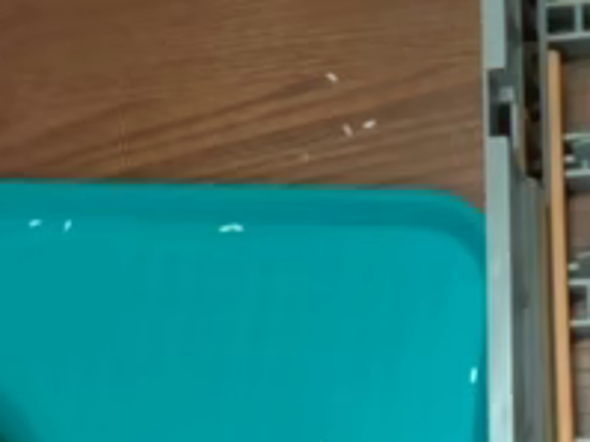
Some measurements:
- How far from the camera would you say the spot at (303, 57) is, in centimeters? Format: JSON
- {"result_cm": 53.4}
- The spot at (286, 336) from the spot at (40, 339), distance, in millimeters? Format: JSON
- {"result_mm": 135}
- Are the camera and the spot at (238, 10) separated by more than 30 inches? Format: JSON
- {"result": false}
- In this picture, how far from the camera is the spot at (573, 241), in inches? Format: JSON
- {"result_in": 17.0}
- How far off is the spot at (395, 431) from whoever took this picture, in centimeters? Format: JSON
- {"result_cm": 43.9}
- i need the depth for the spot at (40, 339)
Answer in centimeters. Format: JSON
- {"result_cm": 52.8}
